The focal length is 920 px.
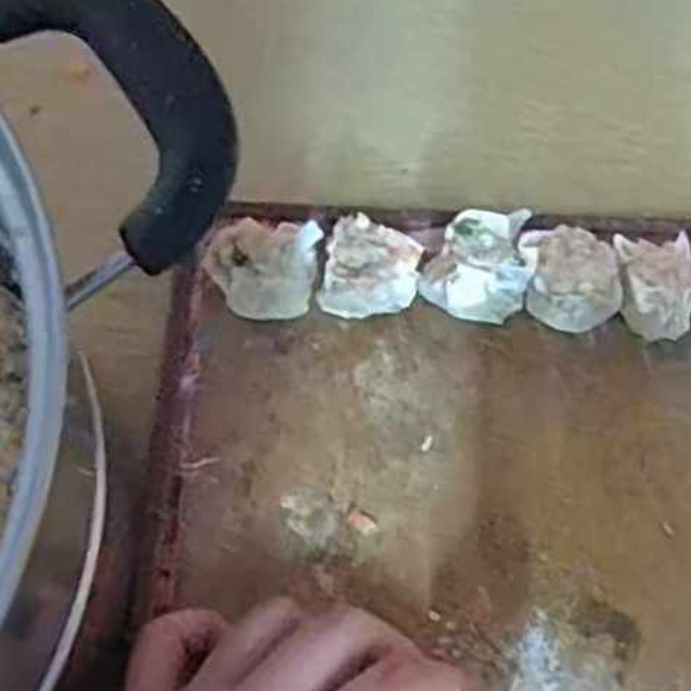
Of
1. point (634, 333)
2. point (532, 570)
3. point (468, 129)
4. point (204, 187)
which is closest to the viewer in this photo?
point (204, 187)

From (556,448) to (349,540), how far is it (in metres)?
0.078

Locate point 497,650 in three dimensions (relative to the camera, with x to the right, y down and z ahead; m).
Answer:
(0.047, 0.095, 0.286)

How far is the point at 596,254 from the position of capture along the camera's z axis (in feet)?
1.065

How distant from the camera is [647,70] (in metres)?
0.415

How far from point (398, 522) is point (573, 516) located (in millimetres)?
58

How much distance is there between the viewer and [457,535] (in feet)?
0.993

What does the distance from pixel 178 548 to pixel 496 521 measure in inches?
4.11

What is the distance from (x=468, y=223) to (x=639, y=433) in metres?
0.095

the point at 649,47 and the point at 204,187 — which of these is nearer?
the point at 204,187

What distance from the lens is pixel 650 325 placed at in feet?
1.064

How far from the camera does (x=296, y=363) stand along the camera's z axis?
1.075 ft

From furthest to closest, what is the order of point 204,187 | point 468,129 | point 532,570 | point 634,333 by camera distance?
point 468,129
point 634,333
point 532,570
point 204,187

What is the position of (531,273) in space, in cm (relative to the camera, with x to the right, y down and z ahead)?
(6.5, -2.5, 32.1)

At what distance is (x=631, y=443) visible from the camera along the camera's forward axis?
31.5 centimetres

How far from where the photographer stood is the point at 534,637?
0.288 metres

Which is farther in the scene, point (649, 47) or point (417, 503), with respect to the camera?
point (649, 47)

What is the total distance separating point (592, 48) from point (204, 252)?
0.210 metres

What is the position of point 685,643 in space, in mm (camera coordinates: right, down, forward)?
(107, 94, 287)

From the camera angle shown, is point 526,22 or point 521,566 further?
point 526,22

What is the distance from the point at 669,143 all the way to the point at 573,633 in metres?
0.218

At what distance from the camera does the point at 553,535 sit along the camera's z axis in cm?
30.3

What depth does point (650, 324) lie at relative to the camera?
1.061 feet
